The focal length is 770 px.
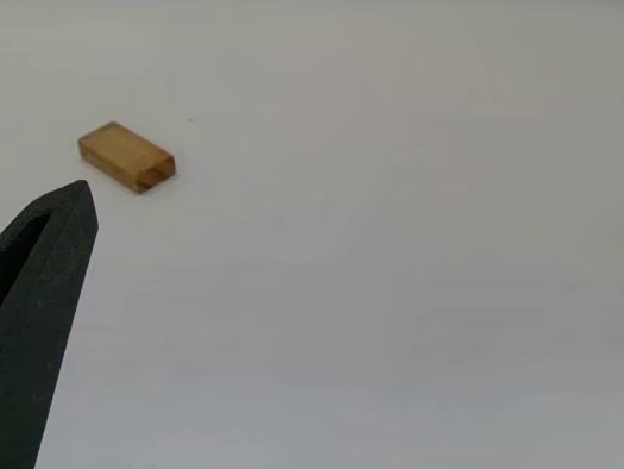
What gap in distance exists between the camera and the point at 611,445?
299 mm

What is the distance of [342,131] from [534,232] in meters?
0.143

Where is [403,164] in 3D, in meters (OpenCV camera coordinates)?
(0.054, -0.041, 0.456)

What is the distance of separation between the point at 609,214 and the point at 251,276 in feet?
0.645

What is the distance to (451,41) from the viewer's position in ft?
1.922

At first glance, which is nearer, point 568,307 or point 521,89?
point 568,307

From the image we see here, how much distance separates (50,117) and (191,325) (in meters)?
0.225

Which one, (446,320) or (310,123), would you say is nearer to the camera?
(446,320)

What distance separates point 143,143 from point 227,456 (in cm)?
22.1

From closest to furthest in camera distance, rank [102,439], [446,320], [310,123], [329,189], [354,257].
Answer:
1. [102,439]
2. [446,320]
3. [354,257]
4. [329,189]
5. [310,123]

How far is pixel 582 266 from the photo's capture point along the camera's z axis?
38.3cm

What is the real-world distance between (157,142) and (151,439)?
22.6 centimetres

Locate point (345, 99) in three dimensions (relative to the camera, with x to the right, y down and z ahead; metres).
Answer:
(0.023, -0.091, 0.519)

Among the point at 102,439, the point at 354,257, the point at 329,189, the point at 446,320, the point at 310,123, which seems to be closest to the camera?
the point at 102,439

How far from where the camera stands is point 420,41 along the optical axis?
0.587 metres

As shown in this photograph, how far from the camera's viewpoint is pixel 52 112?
0.512 metres

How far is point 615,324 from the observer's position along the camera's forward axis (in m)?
0.350

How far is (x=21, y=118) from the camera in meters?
0.507

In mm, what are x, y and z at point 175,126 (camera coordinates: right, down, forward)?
(-88, -69, 495)

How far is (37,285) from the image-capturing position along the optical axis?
10.0 cm

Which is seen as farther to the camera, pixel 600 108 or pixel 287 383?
pixel 600 108

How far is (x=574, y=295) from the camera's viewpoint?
36.6 centimetres

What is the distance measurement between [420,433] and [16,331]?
0.777ft
